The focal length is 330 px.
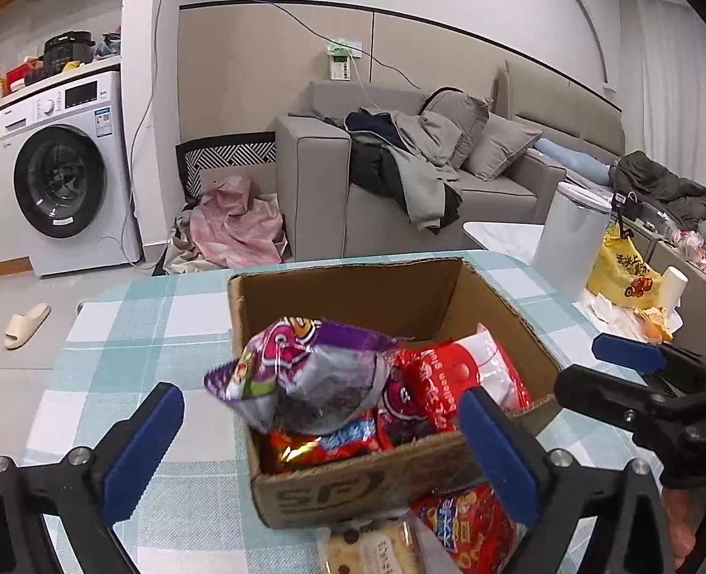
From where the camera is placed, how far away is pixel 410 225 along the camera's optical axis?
1.278 m

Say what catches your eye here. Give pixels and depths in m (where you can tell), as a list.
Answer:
- yellow bag (619, 271)
- sofa (319, 180): 1.101 m
- purple snack bag (313, 373): 0.128 m
- cardboard box (484, 298): 0.260 m
- red snack bag (474, 529): 0.150 m
- washing machine (61, 174): 0.976 m

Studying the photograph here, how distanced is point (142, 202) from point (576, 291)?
1533 mm

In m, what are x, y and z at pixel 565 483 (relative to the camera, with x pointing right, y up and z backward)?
(0.052, -0.046, -0.056)

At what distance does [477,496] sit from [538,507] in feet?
0.449

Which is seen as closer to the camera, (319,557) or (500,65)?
(319,557)

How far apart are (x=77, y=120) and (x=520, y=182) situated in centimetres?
215.4

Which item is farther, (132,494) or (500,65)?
(500,65)

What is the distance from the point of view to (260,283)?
0.782 ft

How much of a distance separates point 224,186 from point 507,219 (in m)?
1.484

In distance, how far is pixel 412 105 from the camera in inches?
67.76

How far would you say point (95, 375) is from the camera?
253 mm

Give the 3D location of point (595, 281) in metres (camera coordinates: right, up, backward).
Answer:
(0.628, 0.017, -0.681)

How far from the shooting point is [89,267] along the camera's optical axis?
1.146m

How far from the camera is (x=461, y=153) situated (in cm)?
149.3

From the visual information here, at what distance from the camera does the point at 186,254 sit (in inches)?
48.78

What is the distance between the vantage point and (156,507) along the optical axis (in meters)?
0.168

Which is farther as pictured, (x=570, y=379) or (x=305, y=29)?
(x=305, y=29)
